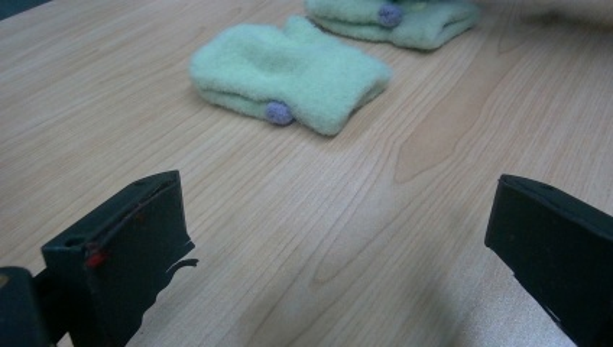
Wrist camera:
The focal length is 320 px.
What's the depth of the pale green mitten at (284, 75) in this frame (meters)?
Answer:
Approximately 0.180 meters
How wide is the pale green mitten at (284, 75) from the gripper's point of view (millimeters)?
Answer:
Approximately 108 millimeters
